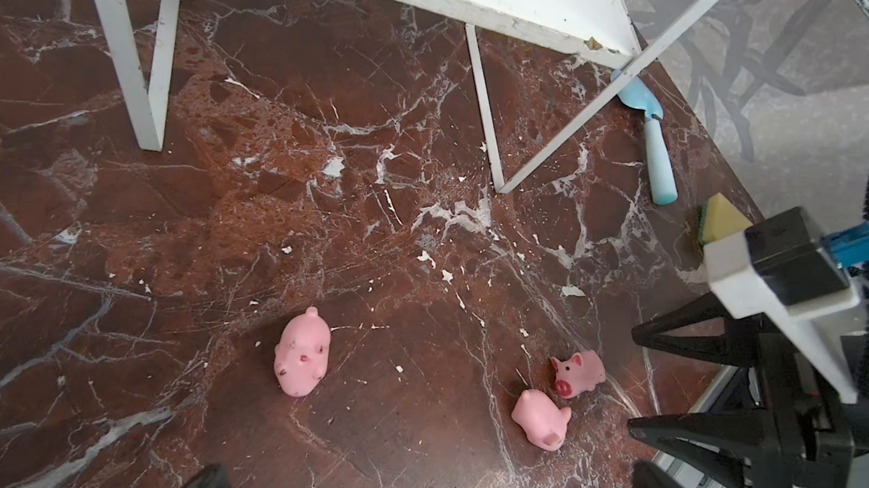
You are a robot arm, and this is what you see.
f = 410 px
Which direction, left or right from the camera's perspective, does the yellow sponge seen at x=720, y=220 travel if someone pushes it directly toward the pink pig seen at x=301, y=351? Left.
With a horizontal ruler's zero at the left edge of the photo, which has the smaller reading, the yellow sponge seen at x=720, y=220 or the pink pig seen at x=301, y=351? The pink pig.
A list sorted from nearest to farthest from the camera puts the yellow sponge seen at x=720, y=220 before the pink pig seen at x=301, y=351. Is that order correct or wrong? Wrong.
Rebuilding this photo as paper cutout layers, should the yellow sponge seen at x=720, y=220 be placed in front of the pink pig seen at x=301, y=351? No.
